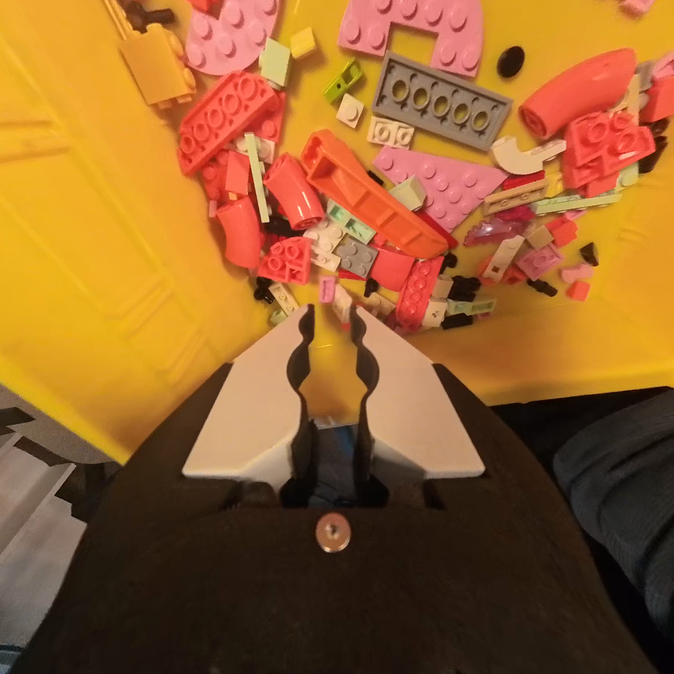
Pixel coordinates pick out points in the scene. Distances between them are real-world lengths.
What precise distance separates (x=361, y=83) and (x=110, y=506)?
0.146m

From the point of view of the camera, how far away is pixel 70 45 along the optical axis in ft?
0.269

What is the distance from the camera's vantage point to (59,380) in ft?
0.229

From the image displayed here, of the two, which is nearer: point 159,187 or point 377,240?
point 159,187

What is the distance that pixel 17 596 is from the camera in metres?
1.696

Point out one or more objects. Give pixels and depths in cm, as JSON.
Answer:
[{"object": "yellow bin", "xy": [88, 225], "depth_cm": 8.1}, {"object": "grey holed plate", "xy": [440, 100], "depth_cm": 10.5}, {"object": "white plate", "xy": [342, 303], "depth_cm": 15.4}, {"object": "pink wedge plate", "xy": [438, 189], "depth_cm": 12.1}, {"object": "long orange brick", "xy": [372, 192], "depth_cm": 11.3}]

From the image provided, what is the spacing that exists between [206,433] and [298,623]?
0.045 meters

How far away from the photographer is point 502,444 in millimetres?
70

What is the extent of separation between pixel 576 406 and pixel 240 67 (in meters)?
0.424

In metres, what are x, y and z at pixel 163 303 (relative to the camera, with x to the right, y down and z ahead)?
(-0.063, -0.012, 0.103)

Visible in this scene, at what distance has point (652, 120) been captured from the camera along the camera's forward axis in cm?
10.2

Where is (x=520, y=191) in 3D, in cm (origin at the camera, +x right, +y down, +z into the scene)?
(7.7, -6.0, 11.9)

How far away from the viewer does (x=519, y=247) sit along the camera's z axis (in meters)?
0.139

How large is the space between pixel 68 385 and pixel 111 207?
55 millimetres

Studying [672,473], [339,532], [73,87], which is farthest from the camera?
[672,473]

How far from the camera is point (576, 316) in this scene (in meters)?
0.152

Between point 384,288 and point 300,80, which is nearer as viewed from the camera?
point 300,80

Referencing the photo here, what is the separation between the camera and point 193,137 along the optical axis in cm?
11.3
